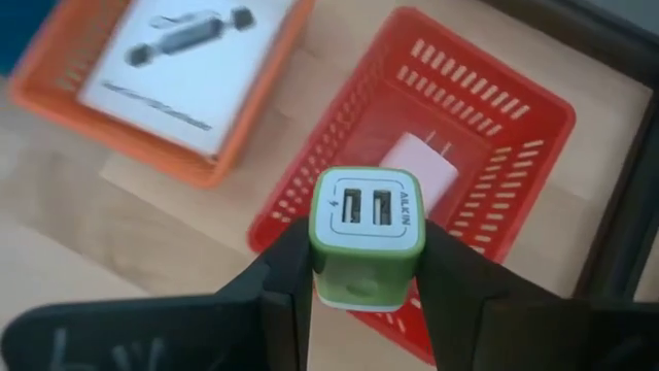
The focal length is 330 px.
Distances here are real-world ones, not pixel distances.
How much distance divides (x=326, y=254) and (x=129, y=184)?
183 mm

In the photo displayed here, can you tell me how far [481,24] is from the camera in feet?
0.804

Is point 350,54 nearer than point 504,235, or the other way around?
point 504,235

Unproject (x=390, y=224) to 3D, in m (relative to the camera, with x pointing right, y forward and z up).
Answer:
(0.017, 0.091, -0.011)

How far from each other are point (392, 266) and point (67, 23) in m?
0.205

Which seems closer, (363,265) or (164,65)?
(363,265)

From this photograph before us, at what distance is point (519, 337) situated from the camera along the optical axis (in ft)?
0.151

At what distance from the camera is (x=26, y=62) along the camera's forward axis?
6.57 inches

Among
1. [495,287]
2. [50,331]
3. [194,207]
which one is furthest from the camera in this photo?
[194,207]

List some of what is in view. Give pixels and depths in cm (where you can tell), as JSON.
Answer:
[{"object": "printed card", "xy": [191, 57], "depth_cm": 19.6}, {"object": "white block", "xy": [420, 171]}, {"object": "red bin", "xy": [469, 144], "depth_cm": 23.2}, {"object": "orange bin", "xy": [41, 82], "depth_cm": 17.2}]

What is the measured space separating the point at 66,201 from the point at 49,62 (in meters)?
0.088

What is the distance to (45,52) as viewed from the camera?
16.9 centimetres

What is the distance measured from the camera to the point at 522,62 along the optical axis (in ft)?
0.805

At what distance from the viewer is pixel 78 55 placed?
0.184 metres

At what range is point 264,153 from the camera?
22.4cm

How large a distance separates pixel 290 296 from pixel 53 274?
0.726ft

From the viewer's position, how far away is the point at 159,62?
0.194m

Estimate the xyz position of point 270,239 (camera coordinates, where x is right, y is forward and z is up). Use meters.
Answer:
(-0.030, 0.167, -0.028)
